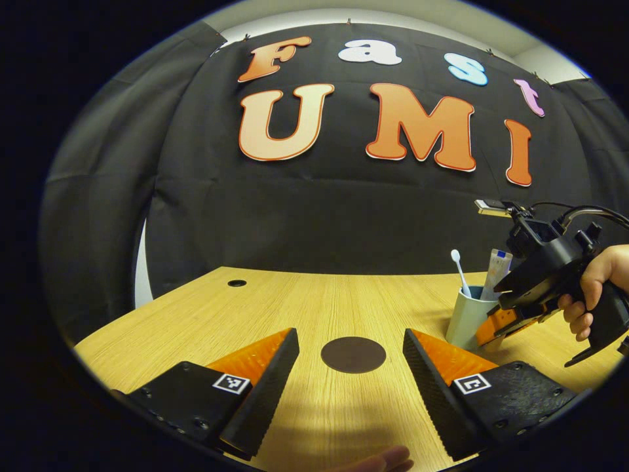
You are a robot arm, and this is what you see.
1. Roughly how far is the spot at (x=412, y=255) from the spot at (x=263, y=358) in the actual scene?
In the real scene, the spot at (x=412, y=255) and the spot at (x=263, y=358) are separated by 652 millimeters, point to point.
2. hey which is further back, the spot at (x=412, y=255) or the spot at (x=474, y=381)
Of the two, the spot at (x=412, y=255) and the spot at (x=474, y=381), the farther is the spot at (x=412, y=255).
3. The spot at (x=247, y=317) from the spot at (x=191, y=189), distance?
Measured in 3D, the distance from the spot at (x=247, y=317) to the spot at (x=191, y=189) is 525 millimeters.
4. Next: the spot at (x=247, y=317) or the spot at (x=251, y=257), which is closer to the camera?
Looking at the spot at (x=247, y=317) and the spot at (x=251, y=257), what sits nearer the lens is the spot at (x=247, y=317).
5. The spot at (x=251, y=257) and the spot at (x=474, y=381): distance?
Between the spot at (x=251, y=257) and the spot at (x=474, y=381), the distance is 731 millimeters.
